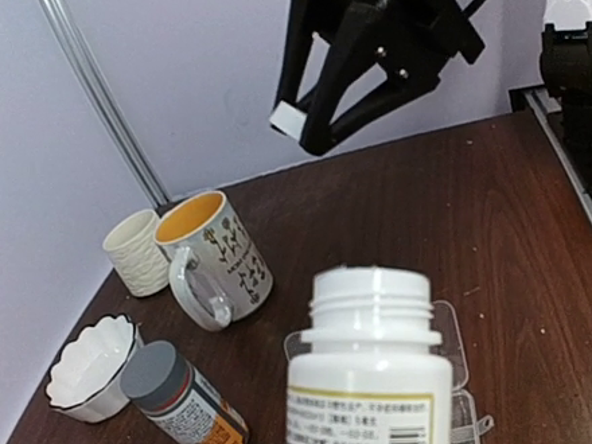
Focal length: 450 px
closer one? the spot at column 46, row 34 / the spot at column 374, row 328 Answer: The spot at column 374, row 328
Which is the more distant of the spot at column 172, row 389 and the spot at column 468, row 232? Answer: The spot at column 468, row 232
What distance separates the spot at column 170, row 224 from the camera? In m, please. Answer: 0.481 m
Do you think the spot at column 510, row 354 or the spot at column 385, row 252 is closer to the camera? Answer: The spot at column 510, row 354
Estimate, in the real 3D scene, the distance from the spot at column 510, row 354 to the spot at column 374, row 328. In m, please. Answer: 0.281 m
